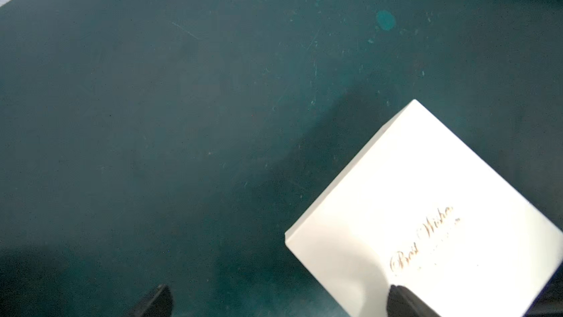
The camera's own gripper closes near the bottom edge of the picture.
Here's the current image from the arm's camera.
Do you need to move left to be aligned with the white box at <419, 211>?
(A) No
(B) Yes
(A)
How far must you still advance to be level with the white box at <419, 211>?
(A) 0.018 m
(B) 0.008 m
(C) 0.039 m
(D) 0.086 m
(A)
